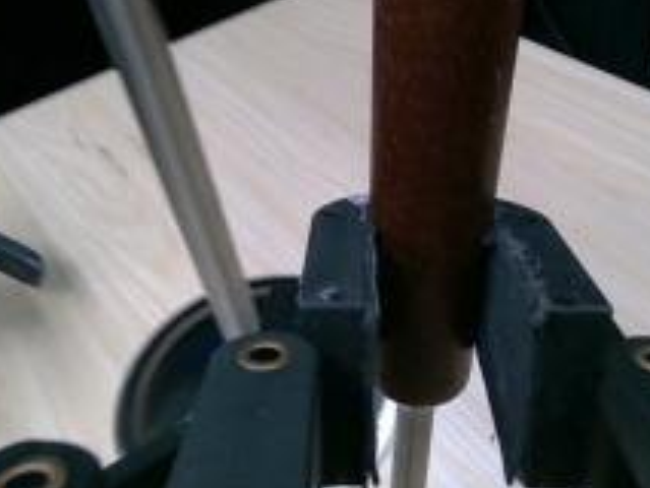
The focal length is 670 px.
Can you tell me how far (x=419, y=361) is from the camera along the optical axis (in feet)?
0.33

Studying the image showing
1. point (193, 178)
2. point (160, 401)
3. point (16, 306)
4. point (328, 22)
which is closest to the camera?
point (193, 178)

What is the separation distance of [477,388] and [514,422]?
254 millimetres

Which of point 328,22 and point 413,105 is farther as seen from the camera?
point 328,22

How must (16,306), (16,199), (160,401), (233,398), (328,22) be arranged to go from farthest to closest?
1. (328,22)
2. (16,199)
3. (16,306)
4. (160,401)
5. (233,398)

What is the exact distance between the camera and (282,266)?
40.1 centimetres

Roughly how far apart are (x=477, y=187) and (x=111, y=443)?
30.1 cm

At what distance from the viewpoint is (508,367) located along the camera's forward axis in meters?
0.08

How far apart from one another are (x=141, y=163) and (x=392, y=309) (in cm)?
43.3

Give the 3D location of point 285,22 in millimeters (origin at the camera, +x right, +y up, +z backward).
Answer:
(-37, 209, -617)

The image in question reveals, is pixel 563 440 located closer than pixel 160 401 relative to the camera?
Yes

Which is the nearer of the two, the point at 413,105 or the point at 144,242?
the point at 413,105

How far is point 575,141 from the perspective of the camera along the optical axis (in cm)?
43.8

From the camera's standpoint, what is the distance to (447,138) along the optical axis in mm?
80

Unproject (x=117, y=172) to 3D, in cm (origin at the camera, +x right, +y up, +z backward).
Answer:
(-15.2, 5.3, -49.4)

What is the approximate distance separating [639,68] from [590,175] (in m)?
1.05

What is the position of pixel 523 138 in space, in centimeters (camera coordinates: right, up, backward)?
(13.7, 7.3, -44.9)

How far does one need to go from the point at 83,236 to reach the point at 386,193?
1.312ft

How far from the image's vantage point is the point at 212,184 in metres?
0.25

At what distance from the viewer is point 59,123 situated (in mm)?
552

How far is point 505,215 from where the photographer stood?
94 millimetres

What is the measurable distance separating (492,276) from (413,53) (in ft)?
0.11

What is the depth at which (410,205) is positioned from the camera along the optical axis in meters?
0.09
